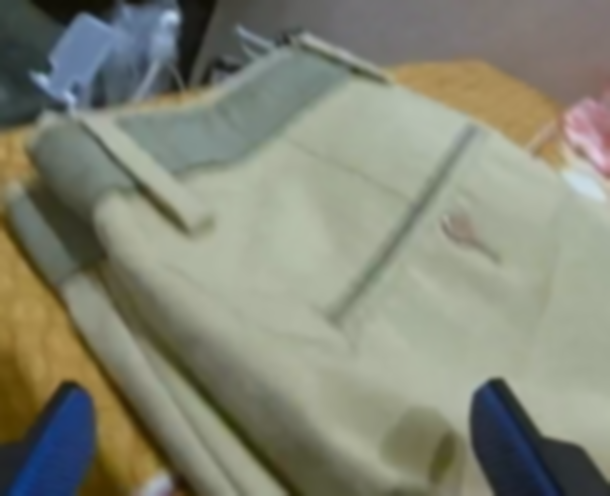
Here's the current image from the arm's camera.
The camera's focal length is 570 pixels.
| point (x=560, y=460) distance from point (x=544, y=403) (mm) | 70 |
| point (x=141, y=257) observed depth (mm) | 126 |
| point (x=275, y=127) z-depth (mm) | 205 |
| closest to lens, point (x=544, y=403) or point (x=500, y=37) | point (x=544, y=403) |
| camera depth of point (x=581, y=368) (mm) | 162 |
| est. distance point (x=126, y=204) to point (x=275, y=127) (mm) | 84 |
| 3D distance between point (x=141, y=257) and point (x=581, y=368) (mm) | 134 |
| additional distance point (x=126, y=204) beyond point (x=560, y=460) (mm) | 52 |
